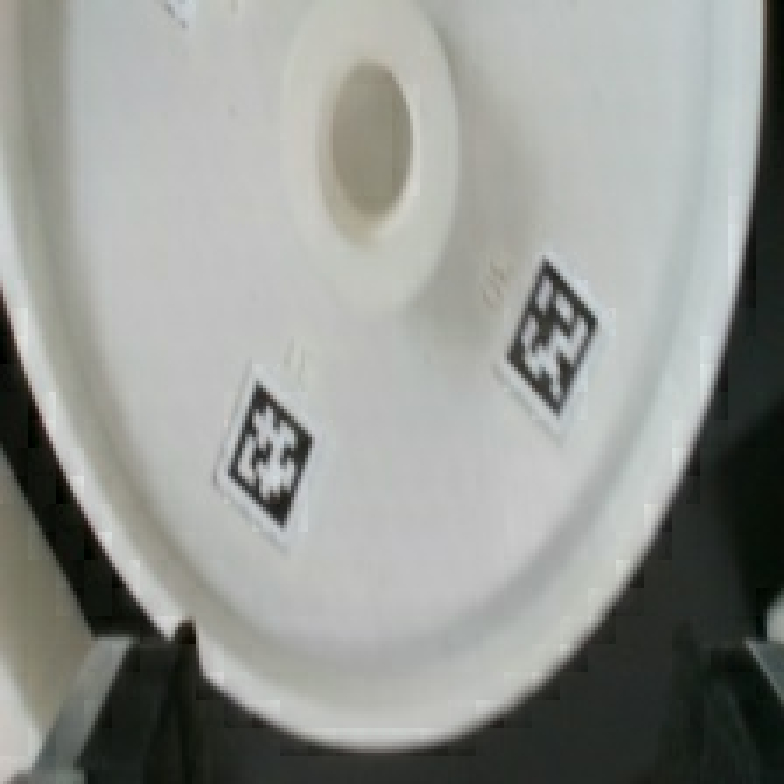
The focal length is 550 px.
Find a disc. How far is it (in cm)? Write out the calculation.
Pixel: (372, 348)
Edge pixels: (29, 374), (712, 374)
Span in pixels = 712 - 29 = 683 px
Actual span ~ 19.5 cm
Depth = focal length * actual span / span in pixels = 550 * 19.5 / 683 = 15.7 cm
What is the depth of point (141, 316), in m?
0.156
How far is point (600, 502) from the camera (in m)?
0.175
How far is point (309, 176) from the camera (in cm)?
15.0
